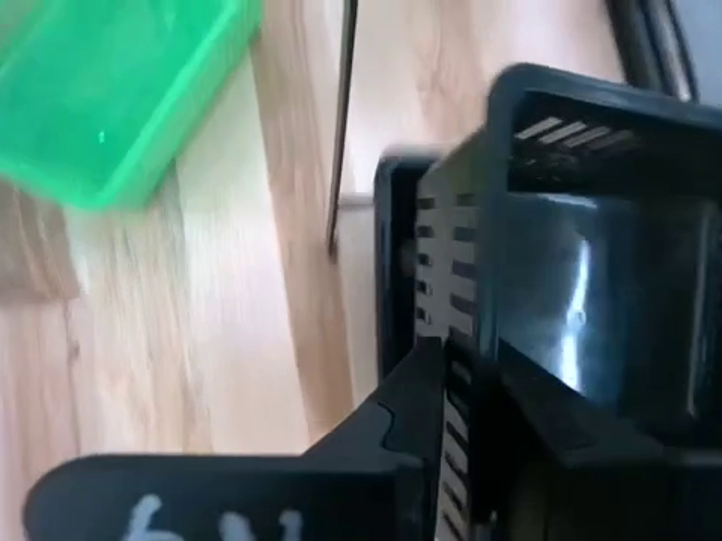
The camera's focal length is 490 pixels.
Q1. Gripper-to-green basket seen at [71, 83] alignment offset, please. Roughly is fine.
A1. left: 18 cm, up: 6 cm

Q2. Tell me whether the jaws would still fall short of the green basket once pushed 7 cm along their axis.
A2. yep

